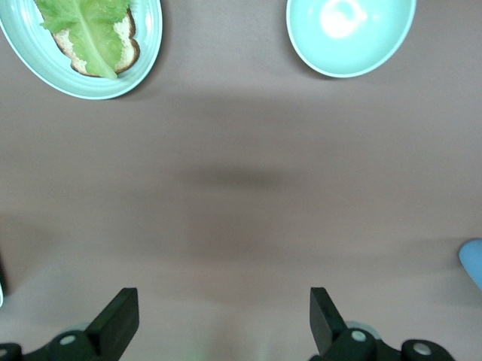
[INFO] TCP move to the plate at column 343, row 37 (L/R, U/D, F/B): Right by 13 cm, then up by 22 cm, then forward by 21 cm.
